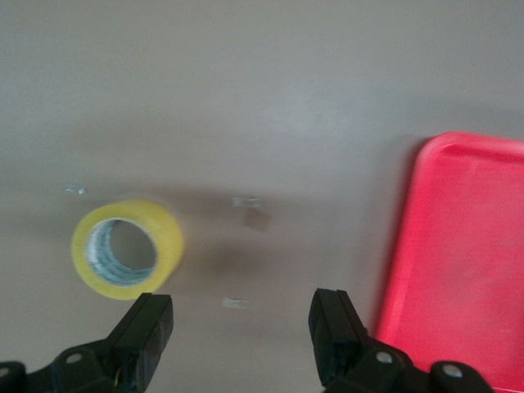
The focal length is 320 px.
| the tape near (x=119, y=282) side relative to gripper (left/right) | left |
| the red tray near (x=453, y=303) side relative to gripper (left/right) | right |
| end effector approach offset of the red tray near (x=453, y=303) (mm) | 215 |
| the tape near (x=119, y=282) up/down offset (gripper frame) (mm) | down by 57 |
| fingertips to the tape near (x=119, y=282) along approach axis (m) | 0.188 |
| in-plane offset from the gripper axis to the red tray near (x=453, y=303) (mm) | right by 250; down by 98 |
